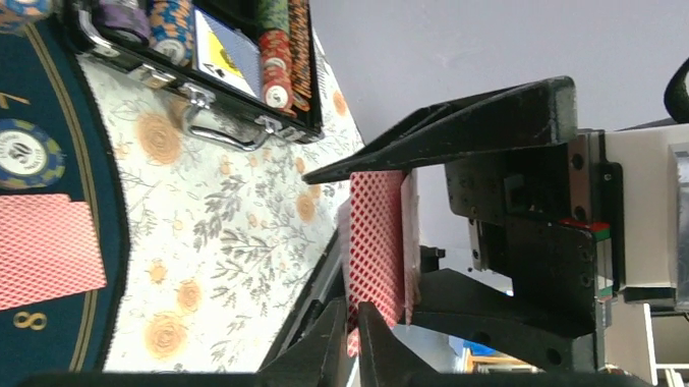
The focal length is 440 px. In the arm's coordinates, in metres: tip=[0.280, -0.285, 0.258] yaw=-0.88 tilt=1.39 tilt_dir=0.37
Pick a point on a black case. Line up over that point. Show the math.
Black case: at (146, 65)
Going straight down, the gripper lands at: (6, 343)
Offset right in the image ≈ 0.028 m
Offset up in the image ≈ 0.214 m
Image right, in the arm's axes = (cos(yaw), sin(yaw)) = (cos(-0.88), sin(-0.88)) = (0.637, -0.771)
Image up, in the arm's axes = (-sin(yaw), cos(yaw)) = (0.771, 0.637)
Move = offset right × image right + offset up × image up = 0.028 × (0.637, -0.771) + 0.214 × (0.771, 0.637) = (0.183, 0.115) m
New position = tip + move = (0.280, -0.285) + (0.183, 0.115) = (0.463, -0.170) m
Distance to move = √(0.183² + 0.115²) = 0.216 m
Lined up to begin with (within 0.02 m)? 0.216 ≥ 0.02, so no
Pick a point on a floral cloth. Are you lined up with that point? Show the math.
Floral cloth: at (232, 224)
Going straight down, the gripper lands at: (6, 343)
Offset right in the image ≈ 0.172 m
Offset up in the image ≈ 0.141 m
Image right, in the arm's axes = (cos(yaw), sin(yaw)) = (cos(-0.88), sin(-0.88)) = (0.637, -0.771)
Image up, in the arm's axes = (-sin(yaw), cos(yaw)) = (0.771, 0.637)
Move = offset right × image right + offset up × image up = 0.172 × (0.637, -0.771) + 0.141 × (0.771, 0.637) = (0.218, -0.043) m
New position = tip + move = (0.280, -0.285) + (0.218, -0.043) = (0.498, -0.328) m
Distance to move = √(0.218² + (-0.043)²) = 0.222 m
Lined up (within 0.02 m)? 0.222 ≥ 0.02, so no
